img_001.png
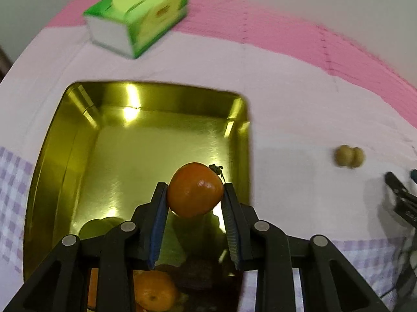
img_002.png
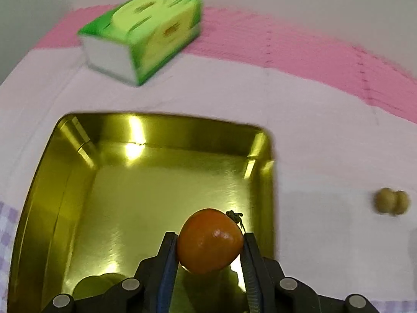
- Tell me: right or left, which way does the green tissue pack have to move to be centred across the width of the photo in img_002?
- Right
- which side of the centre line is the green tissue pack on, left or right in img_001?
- Left
